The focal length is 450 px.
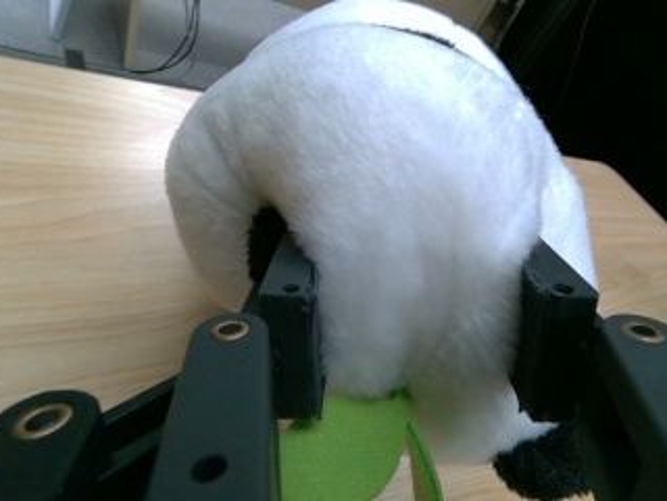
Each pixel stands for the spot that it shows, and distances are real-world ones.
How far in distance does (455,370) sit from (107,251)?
0.562 ft

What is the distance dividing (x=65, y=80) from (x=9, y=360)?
7.01 inches

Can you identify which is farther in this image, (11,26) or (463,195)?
(11,26)

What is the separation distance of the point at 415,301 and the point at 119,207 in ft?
0.603

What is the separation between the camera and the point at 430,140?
82mm

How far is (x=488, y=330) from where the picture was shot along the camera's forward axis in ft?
0.283

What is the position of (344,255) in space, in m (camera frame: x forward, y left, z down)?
(0.088, -0.002, 0.001)

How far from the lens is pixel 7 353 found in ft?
0.536

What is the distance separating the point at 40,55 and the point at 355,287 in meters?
1.567

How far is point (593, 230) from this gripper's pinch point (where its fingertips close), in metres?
0.414

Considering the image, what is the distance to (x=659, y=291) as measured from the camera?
415 mm

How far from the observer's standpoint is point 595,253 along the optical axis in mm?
410

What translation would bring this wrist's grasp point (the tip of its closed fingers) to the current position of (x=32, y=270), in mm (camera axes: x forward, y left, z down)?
(76, 136, 6)

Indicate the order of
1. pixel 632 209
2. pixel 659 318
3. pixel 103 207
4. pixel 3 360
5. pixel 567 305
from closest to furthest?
pixel 567 305 → pixel 3 360 → pixel 103 207 → pixel 659 318 → pixel 632 209

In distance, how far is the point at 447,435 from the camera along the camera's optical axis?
0.095 m

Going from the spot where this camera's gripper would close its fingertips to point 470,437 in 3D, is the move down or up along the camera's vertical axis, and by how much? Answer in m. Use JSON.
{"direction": "down", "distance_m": 0.037}

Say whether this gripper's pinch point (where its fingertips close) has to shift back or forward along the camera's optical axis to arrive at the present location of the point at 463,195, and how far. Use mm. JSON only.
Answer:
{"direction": "back", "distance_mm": 28}

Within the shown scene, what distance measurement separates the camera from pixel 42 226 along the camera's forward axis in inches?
7.92

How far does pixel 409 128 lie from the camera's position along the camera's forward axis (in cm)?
8.3

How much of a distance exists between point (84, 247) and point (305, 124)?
156 mm

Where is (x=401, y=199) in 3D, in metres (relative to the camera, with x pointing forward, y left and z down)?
(0.084, -0.013, -0.010)

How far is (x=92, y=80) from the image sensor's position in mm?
279

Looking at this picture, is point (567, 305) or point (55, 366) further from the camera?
point (55, 366)

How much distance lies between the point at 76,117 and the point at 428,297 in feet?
0.796

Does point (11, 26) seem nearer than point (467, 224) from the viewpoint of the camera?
No

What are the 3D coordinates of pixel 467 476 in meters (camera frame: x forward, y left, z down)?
(0.201, -0.061, 0.103)

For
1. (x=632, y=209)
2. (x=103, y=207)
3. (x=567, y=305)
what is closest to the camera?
(x=567, y=305)
